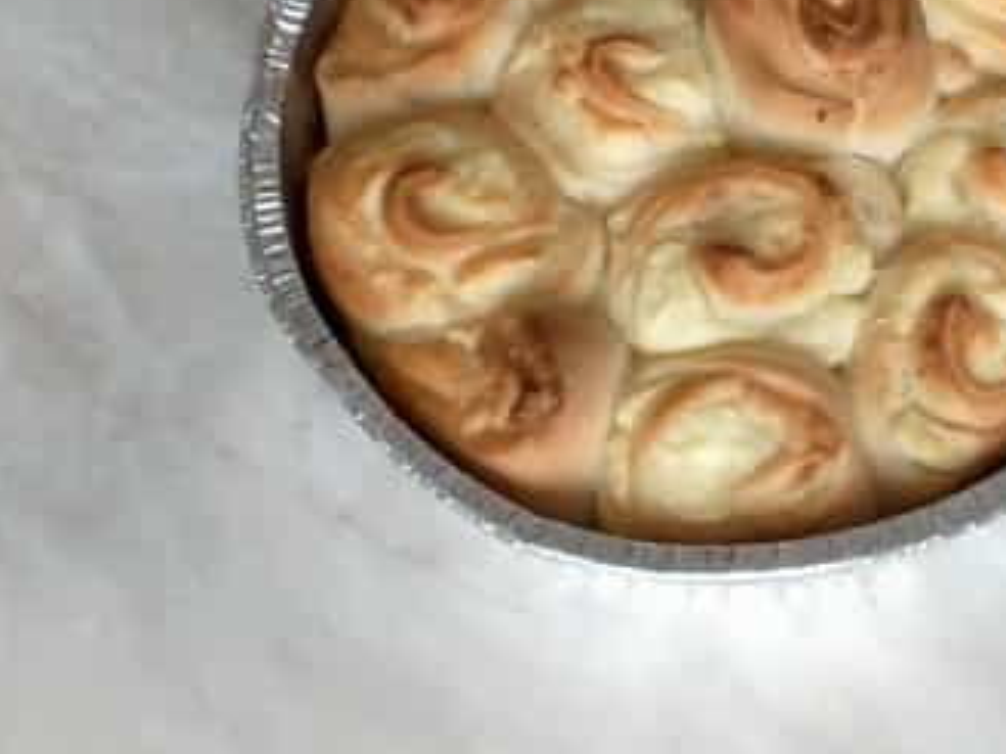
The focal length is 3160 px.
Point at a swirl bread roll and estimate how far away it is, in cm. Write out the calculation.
Position in the image: (749, 252)
Edge pixels: (608, 280), (900, 225)
Size in pixels = sqrt((900 - 608)^2 + (280 - 225)^2) = 297 px
Actual size: about 7.4 cm
Distance = focal length * actual size / size in pixels = 3160 * 7.4 / 297 = 78.7 cm
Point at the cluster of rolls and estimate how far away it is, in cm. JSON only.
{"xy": [725, 185], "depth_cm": 79.6}
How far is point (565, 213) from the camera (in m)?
0.806
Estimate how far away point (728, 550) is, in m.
0.752
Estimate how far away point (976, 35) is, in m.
0.849
